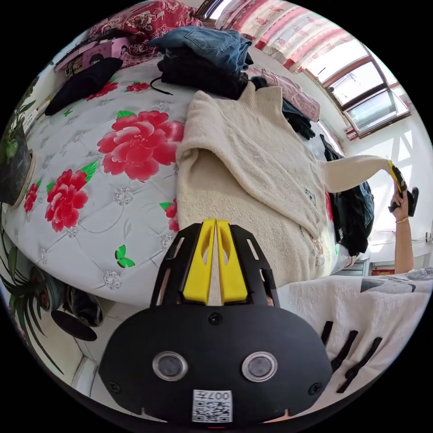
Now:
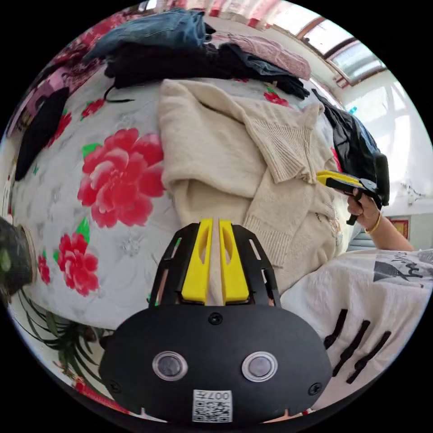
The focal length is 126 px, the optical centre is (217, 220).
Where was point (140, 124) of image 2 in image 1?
[172, 112]
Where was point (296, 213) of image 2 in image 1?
[280, 217]
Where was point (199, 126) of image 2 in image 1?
[216, 124]
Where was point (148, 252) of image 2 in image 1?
[137, 205]
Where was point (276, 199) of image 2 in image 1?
[264, 199]
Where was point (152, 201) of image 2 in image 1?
[159, 166]
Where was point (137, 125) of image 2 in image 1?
[169, 112]
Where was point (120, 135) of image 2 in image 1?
[153, 114]
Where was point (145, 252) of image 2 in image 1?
[135, 205]
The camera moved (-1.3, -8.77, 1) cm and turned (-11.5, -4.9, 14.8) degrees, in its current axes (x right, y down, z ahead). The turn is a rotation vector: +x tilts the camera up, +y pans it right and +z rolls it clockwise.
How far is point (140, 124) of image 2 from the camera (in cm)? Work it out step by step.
In image 1: (172, 112)
Lens distortion: too large to triangulate
Depth by eye ≈ 19.8 cm
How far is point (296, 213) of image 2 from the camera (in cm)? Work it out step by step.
In image 1: (280, 217)
Lens distortion: too large to triangulate
Depth by eye ≈ 25.6 cm
